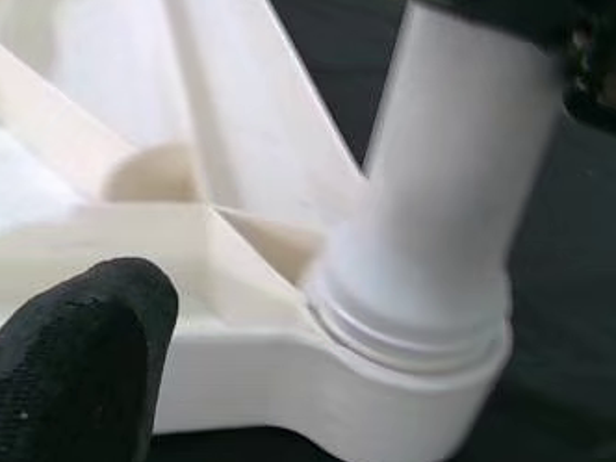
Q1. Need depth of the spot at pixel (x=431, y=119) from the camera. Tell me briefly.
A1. Looking through the camera, the spot at pixel (x=431, y=119) is about 14.2 cm away.

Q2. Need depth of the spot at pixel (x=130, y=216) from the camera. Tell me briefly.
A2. Looking through the camera, the spot at pixel (x=130, y=216) is about 17.9 cm away.

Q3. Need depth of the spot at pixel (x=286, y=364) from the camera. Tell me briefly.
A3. Looking through the camera, the spot at pixel (x=286, y=364) is about 16.9 cm away.

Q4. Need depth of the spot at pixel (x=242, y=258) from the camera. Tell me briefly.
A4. Looking through the camera, the spot at pixel (x=242, y=258) is about 18.1 cm away.

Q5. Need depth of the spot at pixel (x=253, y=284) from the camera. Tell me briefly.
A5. Looking through the camera, the spot at pixel (x=253, y=284) is about 18.0 cm away.

